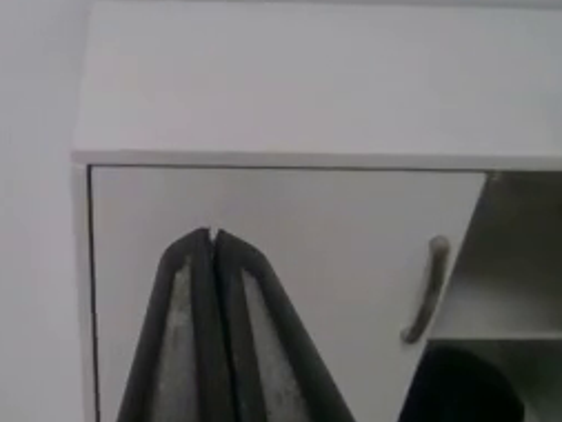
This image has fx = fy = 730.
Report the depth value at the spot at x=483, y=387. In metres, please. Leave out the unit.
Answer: 0.815
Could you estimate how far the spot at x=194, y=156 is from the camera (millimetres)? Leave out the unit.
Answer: 399
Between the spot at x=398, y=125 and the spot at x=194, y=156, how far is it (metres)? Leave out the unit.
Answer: 0.126
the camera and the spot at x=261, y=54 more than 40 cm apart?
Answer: Yes.
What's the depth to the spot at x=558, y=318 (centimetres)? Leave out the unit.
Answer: 66.1
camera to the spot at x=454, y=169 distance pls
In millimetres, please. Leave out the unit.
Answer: 445
